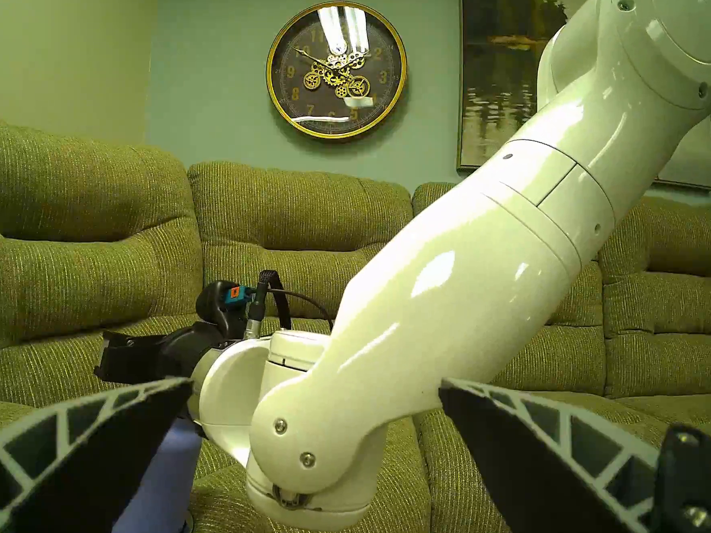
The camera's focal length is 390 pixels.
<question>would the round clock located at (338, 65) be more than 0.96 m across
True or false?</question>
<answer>false</answer>
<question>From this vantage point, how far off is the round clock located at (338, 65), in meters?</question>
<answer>approx. 1.61 m</answer>
